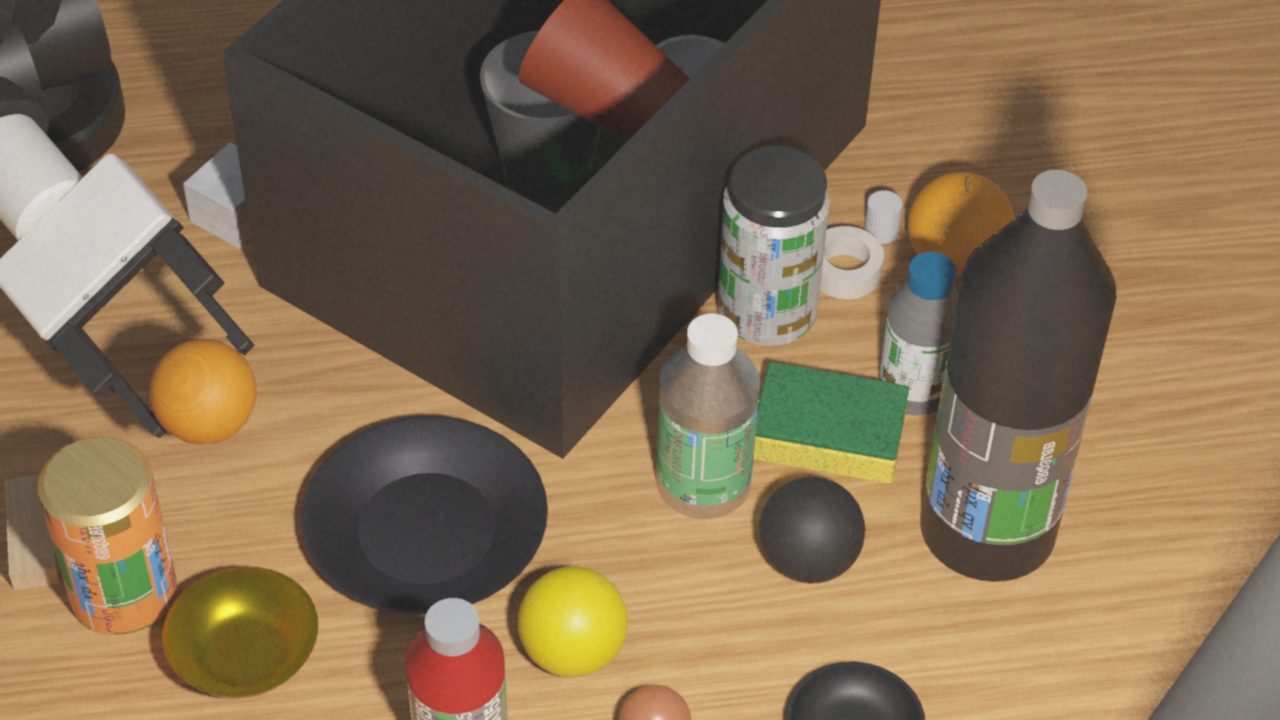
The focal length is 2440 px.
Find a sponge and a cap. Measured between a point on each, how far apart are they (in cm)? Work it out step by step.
Sponge: at (830, 422), depth ~ 157.8 cm
Cap: at (883, 216), depth ~ 170.0 cm
Gap across the image ~ 14.8 cm
Depth gap = 170.0 - 157.8 = 12.2 cm
Distance = sqrt(gap across the image**2 + depth gap**2) = sqrt(14.8**2 + 12.2**2) = 19.2 cm
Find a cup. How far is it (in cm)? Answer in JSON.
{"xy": [533, 142], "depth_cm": 168.4}
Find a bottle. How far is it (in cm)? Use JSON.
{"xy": [921, 331], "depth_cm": 155.9}
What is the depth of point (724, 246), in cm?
161.1
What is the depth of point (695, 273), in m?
1.642
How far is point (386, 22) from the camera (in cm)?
165.0
